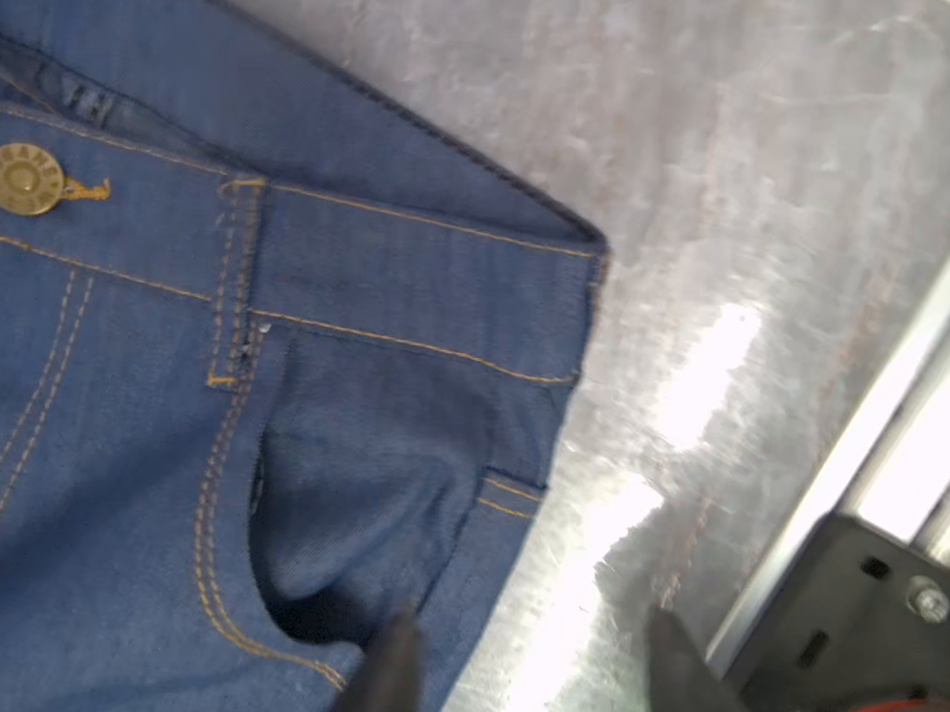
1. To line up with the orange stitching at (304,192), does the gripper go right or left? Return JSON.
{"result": "left"}
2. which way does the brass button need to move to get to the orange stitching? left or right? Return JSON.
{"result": "right"}
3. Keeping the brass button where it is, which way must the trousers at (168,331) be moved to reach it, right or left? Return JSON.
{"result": "left"}
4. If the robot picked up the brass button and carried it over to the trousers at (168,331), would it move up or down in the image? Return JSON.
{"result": "down"}
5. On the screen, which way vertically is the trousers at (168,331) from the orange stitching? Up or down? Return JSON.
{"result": "down"}
